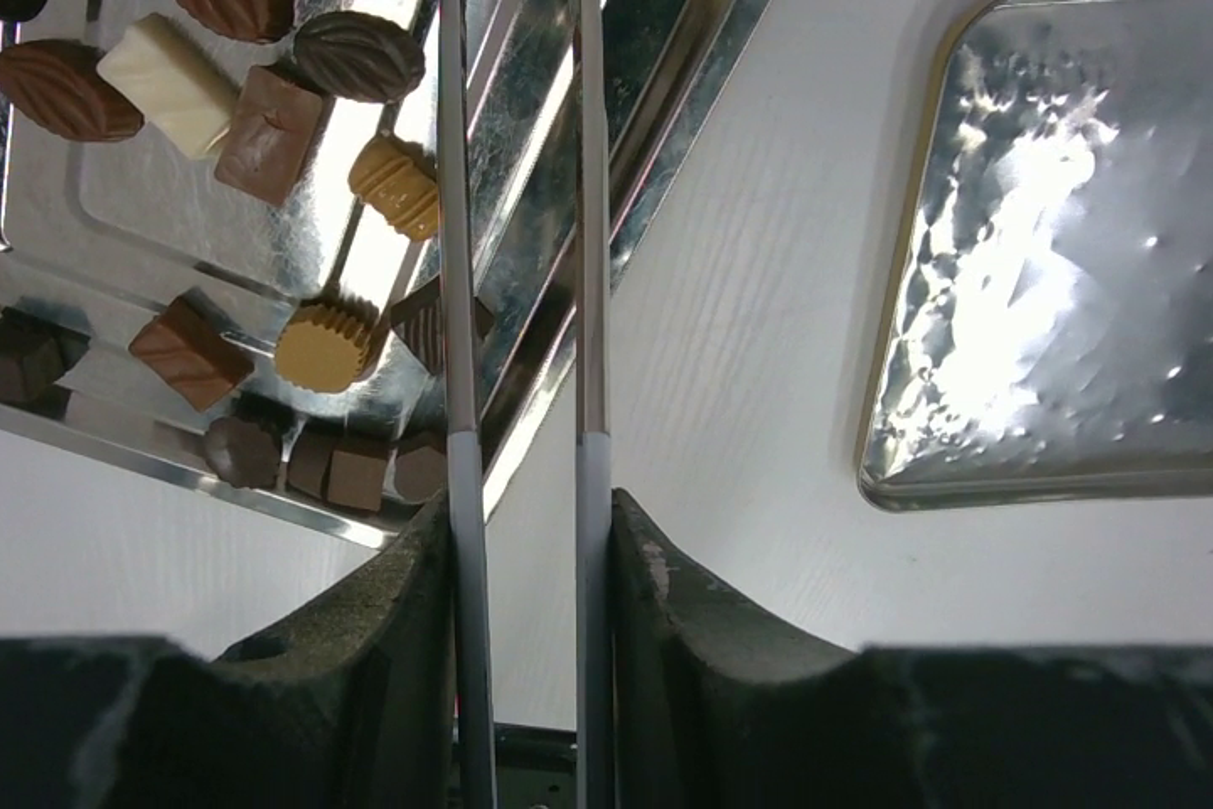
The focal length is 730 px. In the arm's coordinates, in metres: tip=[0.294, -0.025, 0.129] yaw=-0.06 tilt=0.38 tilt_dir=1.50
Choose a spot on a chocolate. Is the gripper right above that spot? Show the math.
Chocolate: at (356, 54)
Spot straight below the gripper: (536, 298)
Gap right in the image: about -0.049 m
Gap up in the image: about 0.078 m
Image right, in the arm's axes = (cos(yaw), sin(yaw)) = (cos(-0.06), sin(-0.06)) = (0.998, -0.060)
Image up, in the arm's axes = (-sin(yaw), cos(yaw)) = (0.060, 0.998)
Move = gap right * image right + gap up * image up = -0.049 * (0.998, -0.060) + 0.078 * (0.060, 0.998) = (-0.044, 0.081) m
New position = tip + move = (0.294, -0.025) + (-0.044, 0.081) = (0.250, 0.056) m
Distance to move = sqrt((-0.044)^2 + 0.081^2) = 0.092 m
Lined up (within 0.02 m)? 0.092 >= 0.02, so no
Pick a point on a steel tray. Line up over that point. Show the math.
Steel tray: at (83, 231)
Spot straight below the gripper: (536, 298)
Gap right in the image: about -0.149 m
Gap up in the image: about 0.026 m
Image right, in the arm's axes = (cos(yaw), sin(yaw)) = (cos(-0.06), sin(-0.06)) = (0.998, -0.060)
Image up, in the arm's axes = (-sin(yaw), cos(yaw)) = (0.060, 0.998)
Move = gap right * image right + gap up * image up = -0.149 * (0.998, -0.060) + 0.026 * (0.060, 0.998) = (-0.147, 0.035) m
New position = tip + move = (0.294, -0.025) + (-0.147, 0.035) = (0.147, 0.010) m
Distance to move = sqrt((-0.147)^2 + 0.035^2) = 0.151 m
Already lined up (within 0.02 m)? 0.151 >= 0.02, so no
